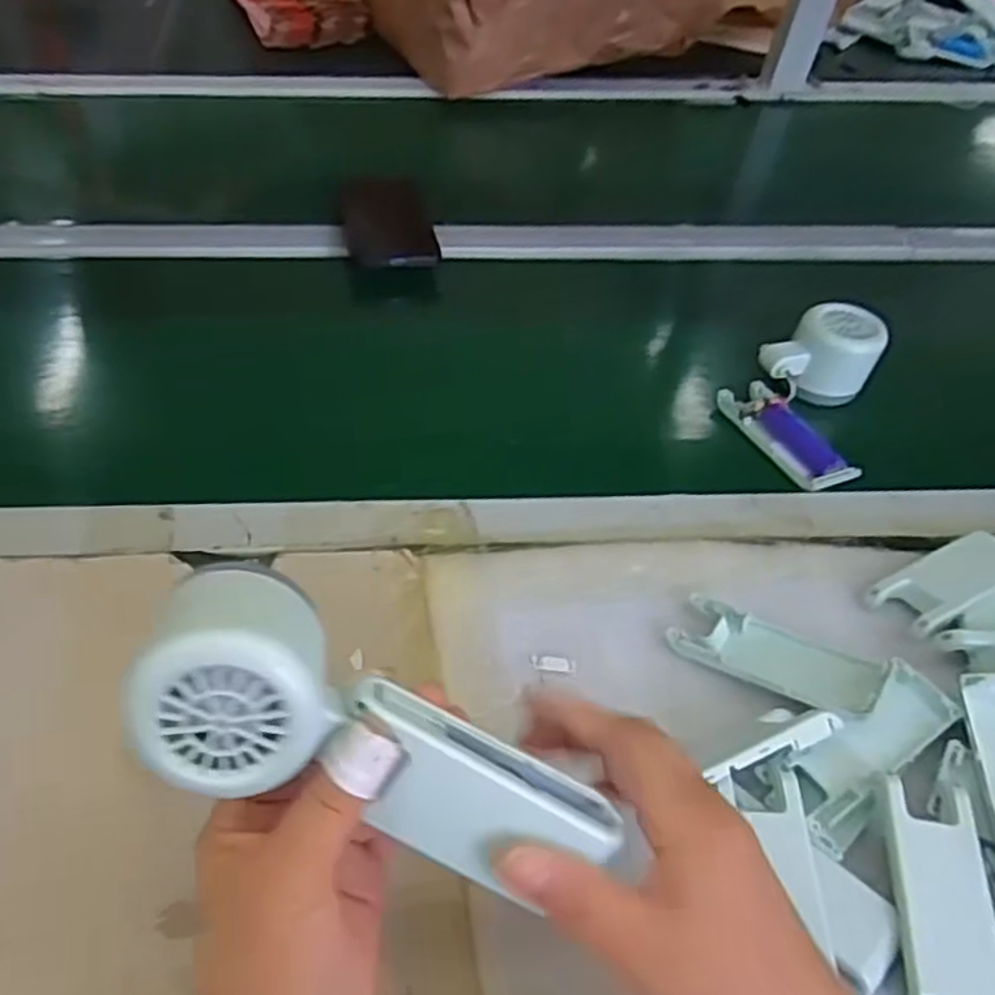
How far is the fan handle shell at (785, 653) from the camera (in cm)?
43.8
